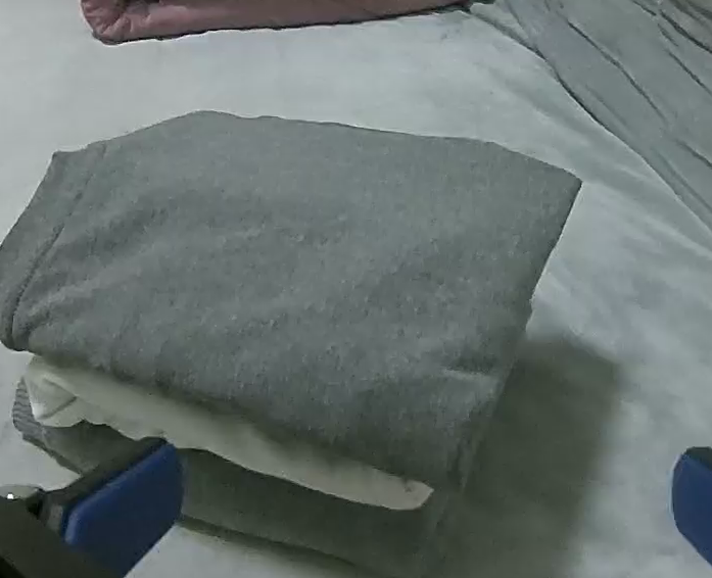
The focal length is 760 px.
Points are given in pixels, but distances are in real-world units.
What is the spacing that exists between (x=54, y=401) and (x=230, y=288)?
0.332 feet

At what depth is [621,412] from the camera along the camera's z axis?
13.13 inches

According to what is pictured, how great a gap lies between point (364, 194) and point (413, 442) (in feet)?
0.361

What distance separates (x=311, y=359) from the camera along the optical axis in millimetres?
222

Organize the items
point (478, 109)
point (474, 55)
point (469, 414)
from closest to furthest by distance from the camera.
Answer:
point (469, 414)
point (478, 109)
point (474, 55)

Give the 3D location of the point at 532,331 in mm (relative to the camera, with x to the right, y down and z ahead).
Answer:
(89, 22, 377)

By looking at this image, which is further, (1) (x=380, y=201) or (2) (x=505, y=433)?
(2) (x=505, y=433)

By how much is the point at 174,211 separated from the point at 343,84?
0.390 m

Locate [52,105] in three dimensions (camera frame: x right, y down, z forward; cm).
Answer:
(-26.4, -15.5, 60.4)

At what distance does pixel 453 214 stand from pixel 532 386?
11.7 centimetres

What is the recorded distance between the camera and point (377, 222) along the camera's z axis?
26.8 centimetres

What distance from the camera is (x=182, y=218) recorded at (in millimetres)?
277

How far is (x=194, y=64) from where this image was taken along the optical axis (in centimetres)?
67.5

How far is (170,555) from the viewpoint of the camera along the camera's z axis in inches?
11.22

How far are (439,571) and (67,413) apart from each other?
16.1cm

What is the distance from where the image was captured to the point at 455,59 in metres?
0.682

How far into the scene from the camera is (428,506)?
0.262m

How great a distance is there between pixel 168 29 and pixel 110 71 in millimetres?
101

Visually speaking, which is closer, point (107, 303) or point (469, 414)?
point (469, 414)

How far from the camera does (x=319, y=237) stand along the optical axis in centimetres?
26.4

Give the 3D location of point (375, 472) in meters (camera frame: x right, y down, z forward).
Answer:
(0.005, 0.056, 0.228)

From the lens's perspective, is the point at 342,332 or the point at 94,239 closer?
the point at 342,332

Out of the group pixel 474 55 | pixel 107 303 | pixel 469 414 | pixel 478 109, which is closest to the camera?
pixel 469 414
